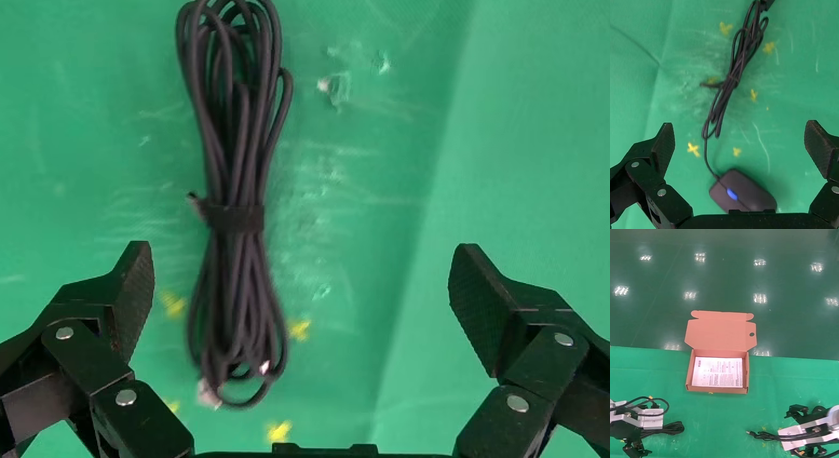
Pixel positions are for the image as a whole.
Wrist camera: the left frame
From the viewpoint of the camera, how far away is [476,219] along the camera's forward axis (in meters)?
0.225

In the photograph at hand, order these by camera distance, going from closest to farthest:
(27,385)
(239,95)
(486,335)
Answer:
(27,385), (486,335), (239,95)

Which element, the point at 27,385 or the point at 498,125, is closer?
the point at 27,385

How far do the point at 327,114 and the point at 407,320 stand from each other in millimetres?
108

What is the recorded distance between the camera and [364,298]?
0.233 metres

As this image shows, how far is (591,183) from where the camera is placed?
0.733 ft

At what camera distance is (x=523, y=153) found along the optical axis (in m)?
0.218

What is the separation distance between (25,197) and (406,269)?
0.620ft

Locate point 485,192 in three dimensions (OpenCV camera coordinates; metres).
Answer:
(0.083, -0.017, 0.221)

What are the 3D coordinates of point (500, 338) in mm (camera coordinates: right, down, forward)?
(50, 28, 125)

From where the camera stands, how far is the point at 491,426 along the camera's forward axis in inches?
3.18

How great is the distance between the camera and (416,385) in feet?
0.805

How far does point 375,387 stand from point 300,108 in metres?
0.145

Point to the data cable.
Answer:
[234, 201]

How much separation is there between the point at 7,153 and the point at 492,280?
0.217 metres

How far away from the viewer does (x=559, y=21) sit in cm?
20.7

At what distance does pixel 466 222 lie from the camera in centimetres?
22.5

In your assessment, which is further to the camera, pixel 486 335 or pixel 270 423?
pixel 270 423
